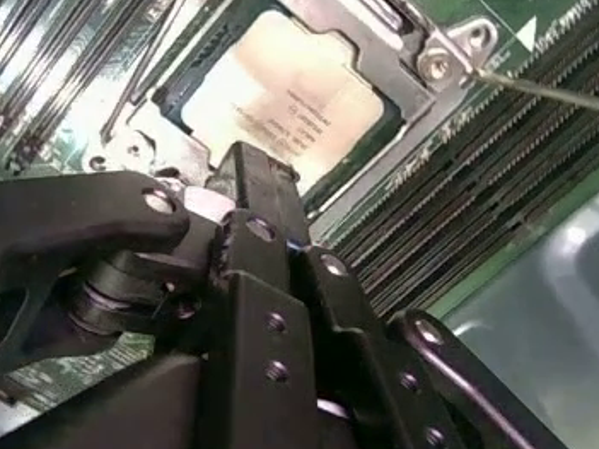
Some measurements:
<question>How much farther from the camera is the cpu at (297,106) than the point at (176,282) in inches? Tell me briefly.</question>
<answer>Close to 2.8 in.</answer>
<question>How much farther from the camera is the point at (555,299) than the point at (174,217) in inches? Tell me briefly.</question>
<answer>Close to 3.6 in.</answer>
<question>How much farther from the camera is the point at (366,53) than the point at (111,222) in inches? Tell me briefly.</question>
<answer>Close to 3.0 in.</answer>
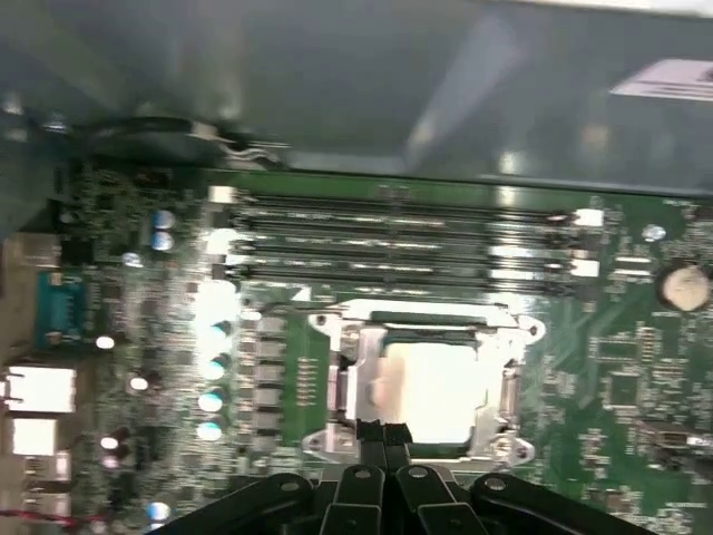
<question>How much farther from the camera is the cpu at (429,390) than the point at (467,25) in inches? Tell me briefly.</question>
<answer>Close to 4.6 in.</answer>
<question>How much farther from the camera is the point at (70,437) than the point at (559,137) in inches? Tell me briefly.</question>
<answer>Close to 1.9 in.</answer>
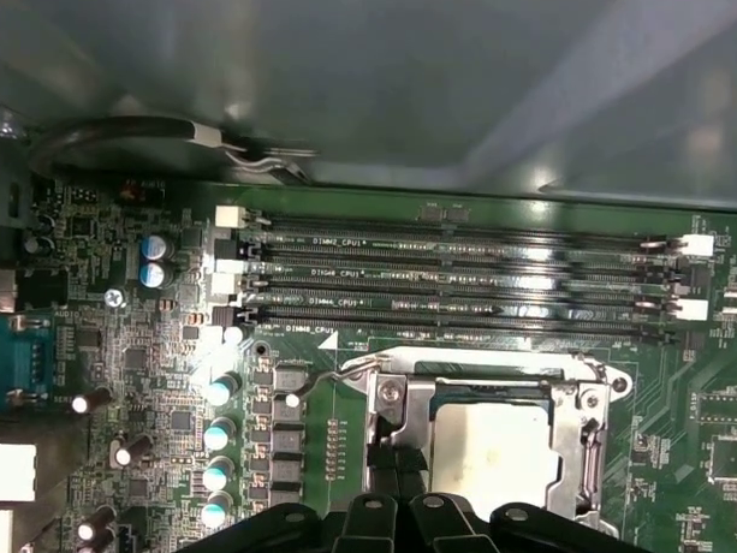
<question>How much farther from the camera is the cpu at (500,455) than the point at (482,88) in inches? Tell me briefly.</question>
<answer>Close to 3.0 in.</answer>
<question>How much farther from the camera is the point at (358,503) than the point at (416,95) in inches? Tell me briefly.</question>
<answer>Close to 0.9 in.</answer>
